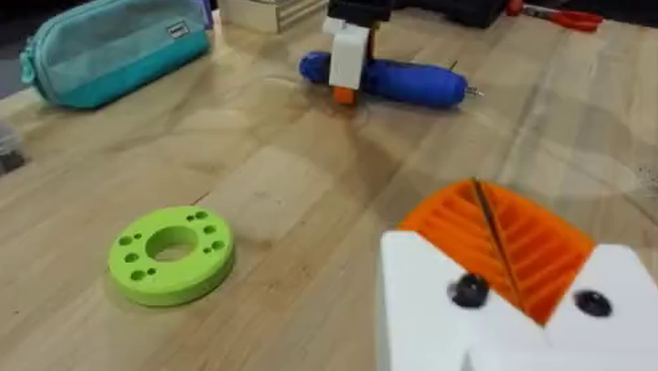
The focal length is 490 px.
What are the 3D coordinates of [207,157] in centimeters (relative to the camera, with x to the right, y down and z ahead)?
(-12.1, -2.8, 49.5)

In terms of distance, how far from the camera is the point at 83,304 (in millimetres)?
354

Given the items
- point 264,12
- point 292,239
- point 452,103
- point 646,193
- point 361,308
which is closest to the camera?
point 361,308

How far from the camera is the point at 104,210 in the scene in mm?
432

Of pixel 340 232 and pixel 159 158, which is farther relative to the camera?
pixel 159 158

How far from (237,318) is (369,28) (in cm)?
33.6

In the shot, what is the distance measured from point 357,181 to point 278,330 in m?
0.175

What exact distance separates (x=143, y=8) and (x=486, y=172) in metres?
0.456

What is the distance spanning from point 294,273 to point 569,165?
0.306m

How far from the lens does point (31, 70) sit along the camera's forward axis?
524 mm

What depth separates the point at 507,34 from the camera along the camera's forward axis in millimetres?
767

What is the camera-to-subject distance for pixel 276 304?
0.352 metres

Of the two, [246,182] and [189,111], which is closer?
[246,182]

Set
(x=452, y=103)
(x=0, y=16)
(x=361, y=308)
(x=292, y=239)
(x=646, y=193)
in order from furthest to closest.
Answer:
(x=0, y=16)
(x=452, y=103)
(x=646, y=193)
(x=292, y=239)
(x=361, y=308)

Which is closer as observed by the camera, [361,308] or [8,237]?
[361,308]

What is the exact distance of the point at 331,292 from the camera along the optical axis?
36.0 centimetres

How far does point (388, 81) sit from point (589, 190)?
24.8 centimetres

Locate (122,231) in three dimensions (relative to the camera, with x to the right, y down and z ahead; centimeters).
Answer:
(-16.9, 3.7, 41.2)

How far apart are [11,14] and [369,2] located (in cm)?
304.5

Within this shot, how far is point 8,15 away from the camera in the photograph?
2830 millimetres

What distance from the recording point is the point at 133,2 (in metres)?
0.596

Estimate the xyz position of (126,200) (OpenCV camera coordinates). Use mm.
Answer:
(-179, 13, 443)

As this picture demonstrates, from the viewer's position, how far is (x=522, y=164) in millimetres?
485
